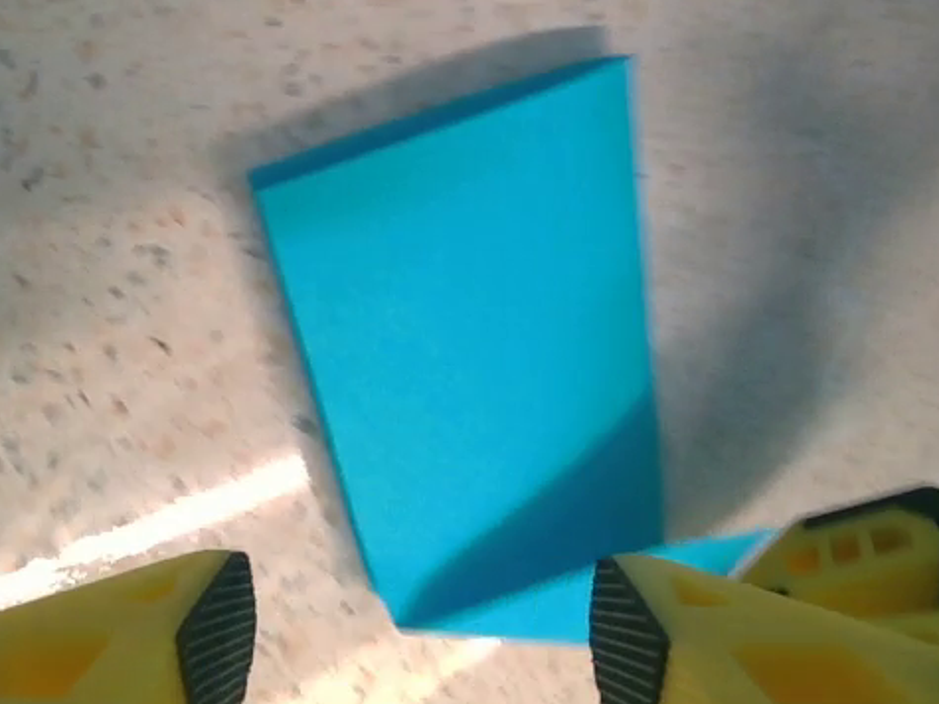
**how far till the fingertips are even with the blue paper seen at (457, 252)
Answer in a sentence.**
Looking down the gripper's axis, the fingertips are behind the blue paper seen at (457, 252) by 7.7 cm.

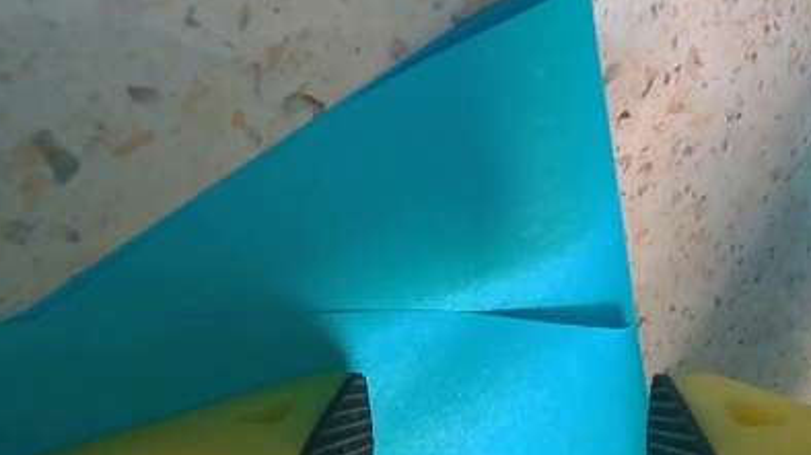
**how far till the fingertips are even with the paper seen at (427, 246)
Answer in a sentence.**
Looking down the gripper's axis, the fingertips are behind the paper seen at (427, 246) by 0.8 cm.

